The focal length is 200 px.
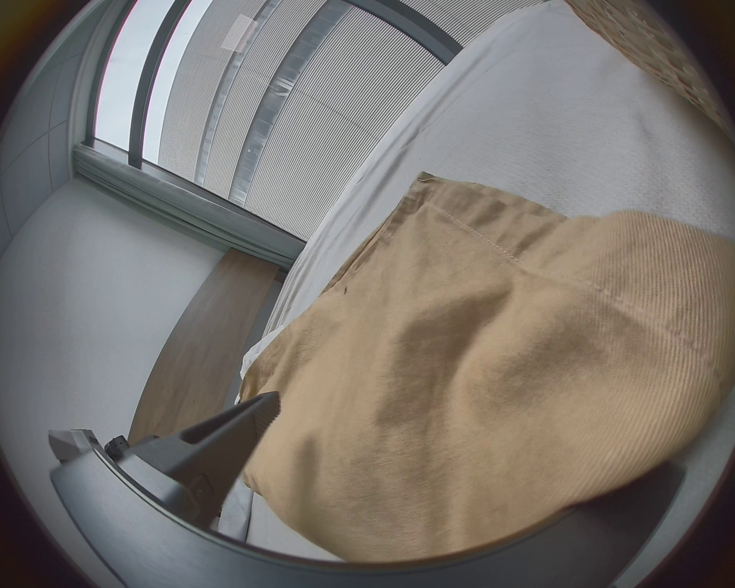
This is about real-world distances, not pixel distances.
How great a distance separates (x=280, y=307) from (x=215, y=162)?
1088 mm

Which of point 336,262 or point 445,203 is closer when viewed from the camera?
point 445,203

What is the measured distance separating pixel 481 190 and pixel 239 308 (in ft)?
4.084

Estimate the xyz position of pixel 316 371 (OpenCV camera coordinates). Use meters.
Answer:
(-0.039, 0.058, 0.143)

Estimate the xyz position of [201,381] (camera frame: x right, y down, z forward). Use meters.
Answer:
(-0.778, 0.406, 0.717)

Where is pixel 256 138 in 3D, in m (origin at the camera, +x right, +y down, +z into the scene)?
(-0.619, -0.877, 0.846)

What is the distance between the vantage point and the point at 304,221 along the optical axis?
1227mm

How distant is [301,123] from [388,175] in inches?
37.51

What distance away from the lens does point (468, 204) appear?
10.4cm

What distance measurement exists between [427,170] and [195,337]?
117.9 cm

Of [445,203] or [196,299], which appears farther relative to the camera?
[196,299]

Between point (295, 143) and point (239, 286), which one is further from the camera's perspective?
point (239, 286)

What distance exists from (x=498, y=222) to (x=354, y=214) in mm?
305

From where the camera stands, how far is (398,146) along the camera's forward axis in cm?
32.7

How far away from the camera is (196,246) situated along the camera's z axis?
112.7cm

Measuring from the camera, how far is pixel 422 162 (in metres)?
0.200

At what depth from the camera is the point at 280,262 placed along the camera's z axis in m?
1.319

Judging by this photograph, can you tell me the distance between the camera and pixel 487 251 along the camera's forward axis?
0.273 feet

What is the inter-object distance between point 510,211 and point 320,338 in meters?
0.160

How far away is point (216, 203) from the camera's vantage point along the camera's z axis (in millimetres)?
1017

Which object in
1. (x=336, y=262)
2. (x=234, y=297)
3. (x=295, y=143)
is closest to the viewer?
(x=336, y=262)

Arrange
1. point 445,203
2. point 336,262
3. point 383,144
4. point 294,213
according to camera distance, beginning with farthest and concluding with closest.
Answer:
1. point 294,213
2. point 383,144
3. point 336,262
4. point 445,203

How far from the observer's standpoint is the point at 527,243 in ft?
0.216
